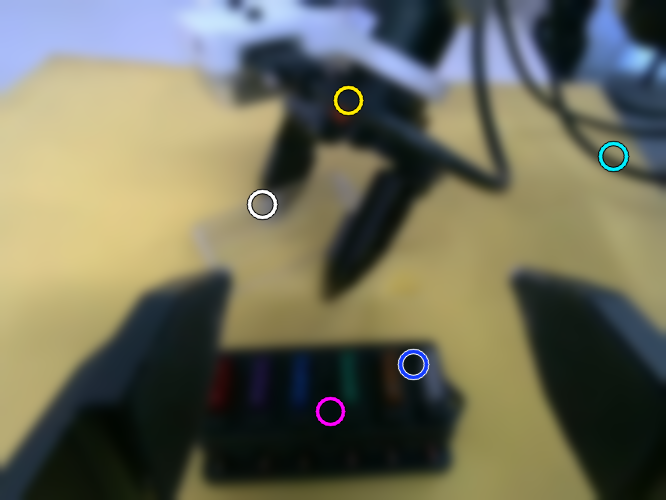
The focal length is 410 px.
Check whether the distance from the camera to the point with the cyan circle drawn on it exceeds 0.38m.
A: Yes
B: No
B
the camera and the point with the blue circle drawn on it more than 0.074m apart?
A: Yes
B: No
A
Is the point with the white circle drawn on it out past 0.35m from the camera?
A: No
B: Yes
A
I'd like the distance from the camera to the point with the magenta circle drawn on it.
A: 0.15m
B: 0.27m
A
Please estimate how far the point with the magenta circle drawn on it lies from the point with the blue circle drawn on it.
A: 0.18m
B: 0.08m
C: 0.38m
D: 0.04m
D
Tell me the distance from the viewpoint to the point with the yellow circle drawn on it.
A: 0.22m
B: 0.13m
B
